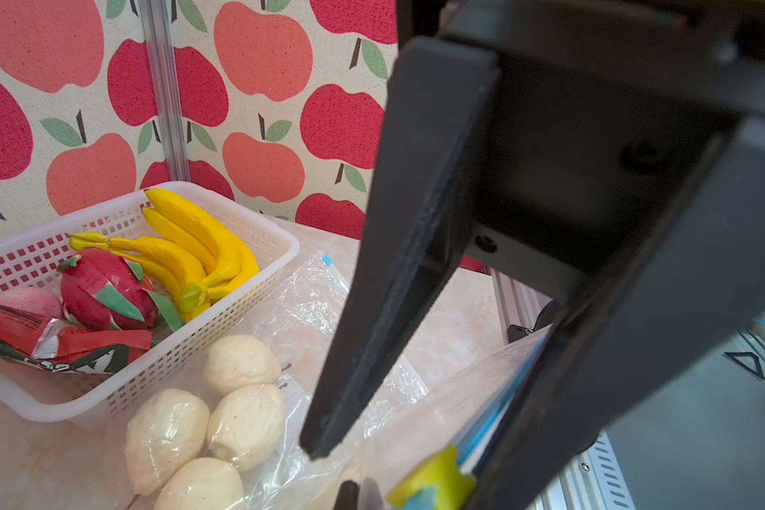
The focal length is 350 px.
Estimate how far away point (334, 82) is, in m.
0.640
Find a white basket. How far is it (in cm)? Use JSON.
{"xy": [16, 262], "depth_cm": 41.4}
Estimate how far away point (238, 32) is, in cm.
62.9
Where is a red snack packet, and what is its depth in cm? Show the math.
Position in the image: (44, 341)
Opposite edges: (29, 365), (39, 314)
Apparent size = √((39 - 29)² + (365 - 314)²) = 52 px
Real size ≈ 4.6 cm
Distance = focal length · real size / apparent size = 350 · 4.6 / 52 = 31.0 cm
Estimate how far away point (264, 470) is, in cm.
37.4
